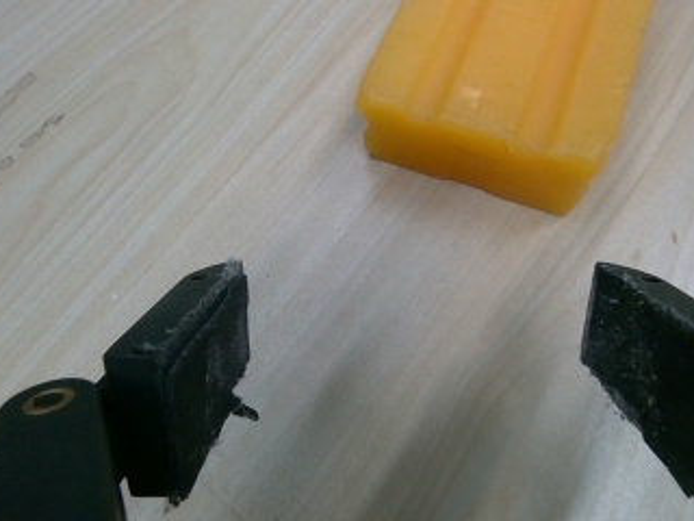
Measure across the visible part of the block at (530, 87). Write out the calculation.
Actual span ≈ 6.9 cm
Opposite edges: (381, 48), (624, 112)
Apparent span = √((624 - 381)² + (112 - 48)²) = 251 px
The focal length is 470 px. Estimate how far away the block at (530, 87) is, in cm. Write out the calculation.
Distance from the camera = focal length × actual span / apparent span = 470 × 6.9 / 251 = 12.9 cm
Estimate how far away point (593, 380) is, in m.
0.129
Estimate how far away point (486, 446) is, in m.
0.126
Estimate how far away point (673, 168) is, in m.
0.150
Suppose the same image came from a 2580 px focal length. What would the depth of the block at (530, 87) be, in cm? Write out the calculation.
Distance from the camera = focal length × actual span / apparent span = 2580 × 6.9 / 251 = 70.9 cm
